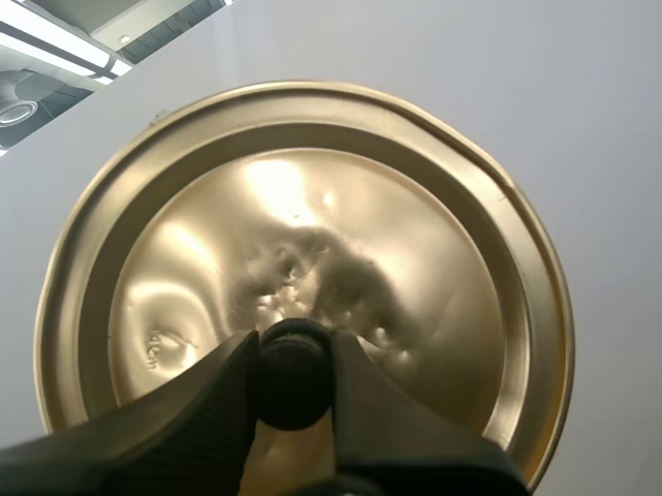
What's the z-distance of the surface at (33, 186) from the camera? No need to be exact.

33 cm

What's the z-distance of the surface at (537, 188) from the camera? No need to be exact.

33 cm

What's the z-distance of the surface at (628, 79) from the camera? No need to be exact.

32 cm

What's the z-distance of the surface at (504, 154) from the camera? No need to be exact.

33 cm

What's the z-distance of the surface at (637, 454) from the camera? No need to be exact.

35 cm

